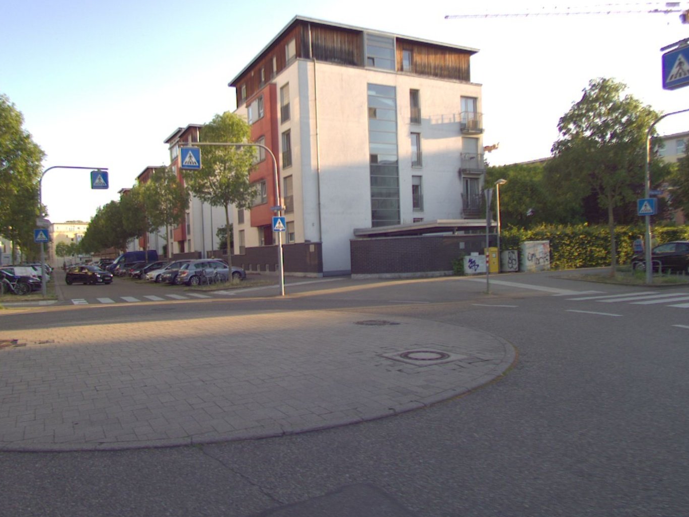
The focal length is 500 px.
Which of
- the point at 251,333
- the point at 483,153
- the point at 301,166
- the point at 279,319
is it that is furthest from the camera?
the point at 483,153

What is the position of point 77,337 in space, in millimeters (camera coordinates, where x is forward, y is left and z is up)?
(9018, 5069, -1467)

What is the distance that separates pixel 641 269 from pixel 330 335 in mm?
18801

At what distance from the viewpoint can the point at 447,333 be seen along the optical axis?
913cm

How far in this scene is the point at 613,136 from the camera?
20.8 meters

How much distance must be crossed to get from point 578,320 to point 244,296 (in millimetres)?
13570

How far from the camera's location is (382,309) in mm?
14206

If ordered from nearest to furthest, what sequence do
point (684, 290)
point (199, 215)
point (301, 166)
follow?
1. point (684, 290)
2. point (301, 166)
3. point (199, 215)

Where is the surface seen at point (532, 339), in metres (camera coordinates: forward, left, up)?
(8.56, -3.01, -1.27)

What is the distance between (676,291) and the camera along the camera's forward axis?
1749 centimetres

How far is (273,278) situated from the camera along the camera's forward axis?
31.6 m

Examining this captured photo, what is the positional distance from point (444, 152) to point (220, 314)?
2557 cm

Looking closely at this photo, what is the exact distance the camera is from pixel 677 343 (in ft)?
26.8

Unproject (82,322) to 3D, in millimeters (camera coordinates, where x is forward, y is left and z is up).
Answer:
(11915, 6561, -1566)

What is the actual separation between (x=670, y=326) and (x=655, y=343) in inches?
97.1

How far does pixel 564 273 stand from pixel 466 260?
4436mm

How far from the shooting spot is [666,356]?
23.3 ft

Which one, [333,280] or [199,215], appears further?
[199,215]

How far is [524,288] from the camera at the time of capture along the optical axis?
64.9 feet

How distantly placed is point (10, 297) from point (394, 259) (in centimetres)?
1811

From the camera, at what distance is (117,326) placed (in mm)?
10714

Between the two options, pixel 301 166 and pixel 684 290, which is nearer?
pixel 684 290

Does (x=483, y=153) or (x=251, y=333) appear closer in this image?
(x=251, y=333)
